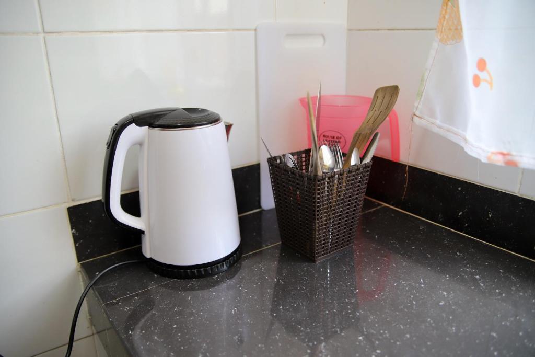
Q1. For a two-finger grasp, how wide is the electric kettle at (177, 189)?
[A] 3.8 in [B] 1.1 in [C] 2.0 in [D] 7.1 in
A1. D

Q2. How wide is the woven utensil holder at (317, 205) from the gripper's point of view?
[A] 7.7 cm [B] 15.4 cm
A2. B

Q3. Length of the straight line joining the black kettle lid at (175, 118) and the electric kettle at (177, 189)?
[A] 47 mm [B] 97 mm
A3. B

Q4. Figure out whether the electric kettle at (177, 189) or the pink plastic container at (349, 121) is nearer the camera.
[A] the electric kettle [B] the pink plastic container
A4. A

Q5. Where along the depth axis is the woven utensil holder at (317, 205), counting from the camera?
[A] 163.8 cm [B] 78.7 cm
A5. B

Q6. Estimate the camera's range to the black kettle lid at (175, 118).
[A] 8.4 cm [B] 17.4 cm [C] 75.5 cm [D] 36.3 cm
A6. C

